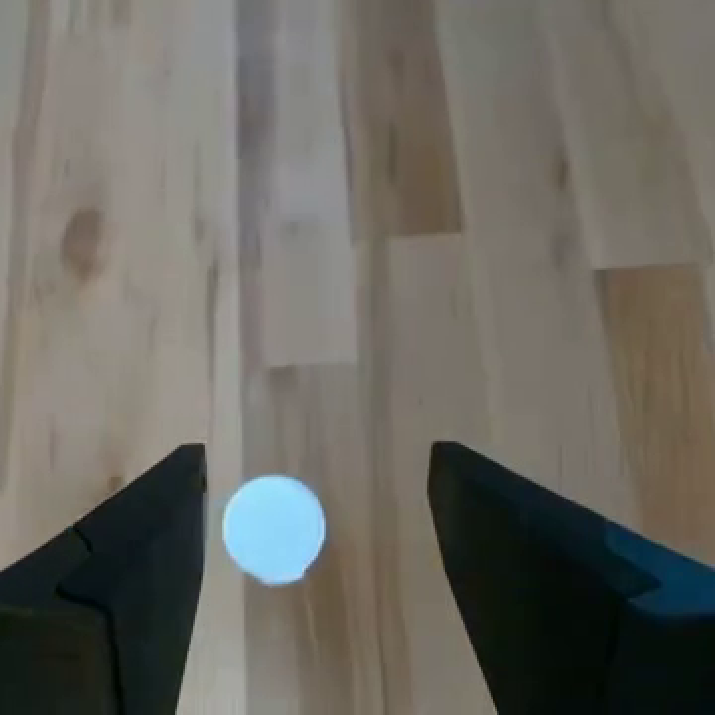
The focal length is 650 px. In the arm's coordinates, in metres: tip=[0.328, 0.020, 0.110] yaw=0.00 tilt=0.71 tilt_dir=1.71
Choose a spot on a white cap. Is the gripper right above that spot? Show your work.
White cap: at (275, 515)
Going straight down, the gripper lands at: (339, 526)
Error right in the picture ≈ -0.016 m
Error up in the picture ≈ -0.002 m
Picture right, in the arm's axes = (cos(yaw), sin(yaw)) = (cos(0.00), sin(0.00)) = (1.000, 0.000)
Picture up, in the arm's axes = (-sin(yaw), cos(yaw)) = (0.000, 1.000)
Move = error right · picture right + error up · picture up = -0.016 · (1.000, 0.000) + (-0.002) · (0.000, 1.000) = (-0.016, -0.002) m
New position = tip + move = (0.328, 0.020) + (-0.016, -0.002) = (0.312, 0.018) m
Distance to move = √((-0.016)² + (-0.002)²) = 0.016 m
Lined up (within 0.02 m)? 0.016 < 0.02, so yes
